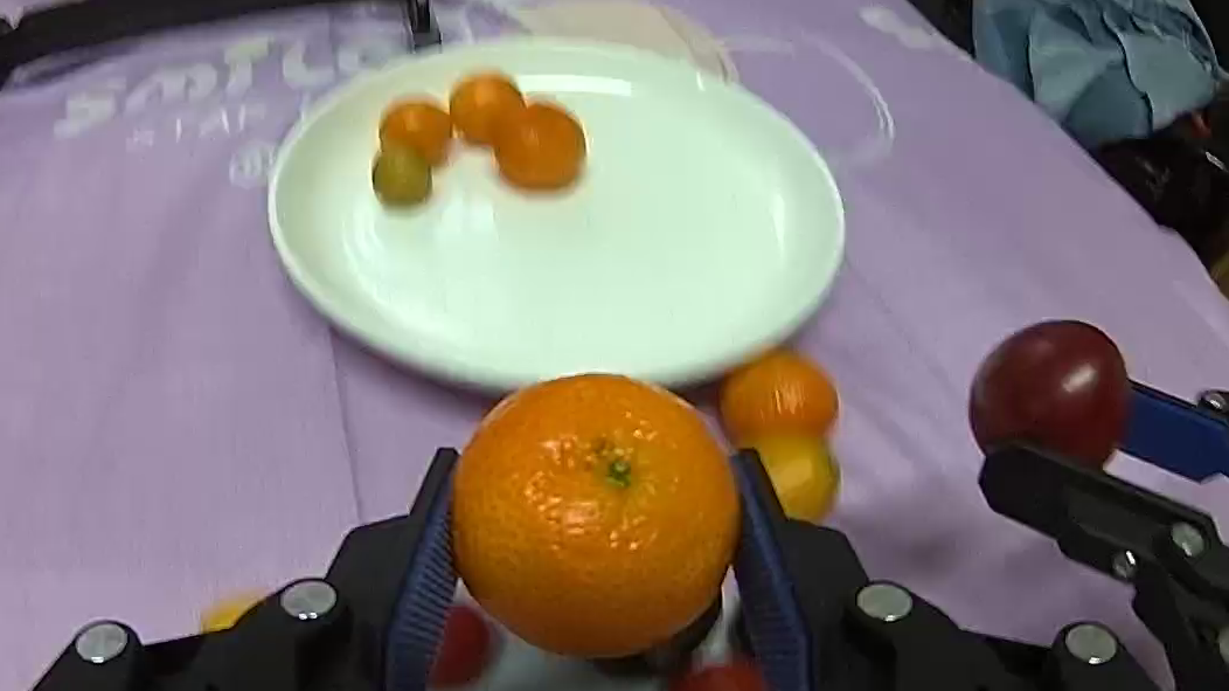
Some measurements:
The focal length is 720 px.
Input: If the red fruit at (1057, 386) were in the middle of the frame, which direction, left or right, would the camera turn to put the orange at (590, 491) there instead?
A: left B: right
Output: A: left
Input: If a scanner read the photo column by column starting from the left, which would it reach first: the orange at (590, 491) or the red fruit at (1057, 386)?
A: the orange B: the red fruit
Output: A: the orange
